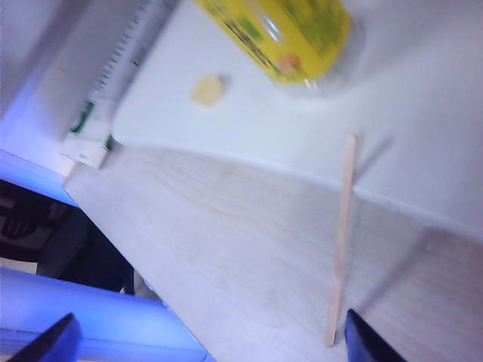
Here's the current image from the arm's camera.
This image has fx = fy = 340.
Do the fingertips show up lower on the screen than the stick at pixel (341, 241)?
yes
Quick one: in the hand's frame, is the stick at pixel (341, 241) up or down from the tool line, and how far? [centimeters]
down: 8.2cm
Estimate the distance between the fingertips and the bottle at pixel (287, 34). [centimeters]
15.7cm
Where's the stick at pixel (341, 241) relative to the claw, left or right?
right
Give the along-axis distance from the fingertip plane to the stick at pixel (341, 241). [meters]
0.123m
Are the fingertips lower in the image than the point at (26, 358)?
no
